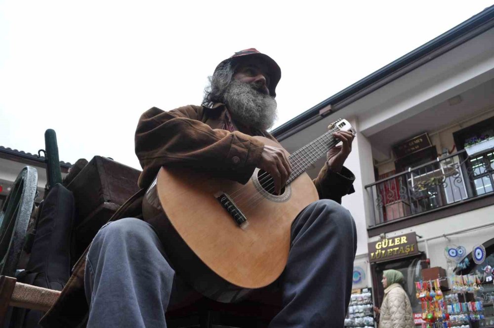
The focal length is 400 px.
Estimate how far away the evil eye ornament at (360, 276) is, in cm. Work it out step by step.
Opposite edges: (359, 266), (359, 283)
True size: about 36.1 cm
Size in the image = 283 - 266 = 17 px
Depth = focal length * true size / size in the image = 400 * 36.1 / 17 = 849.4 cm
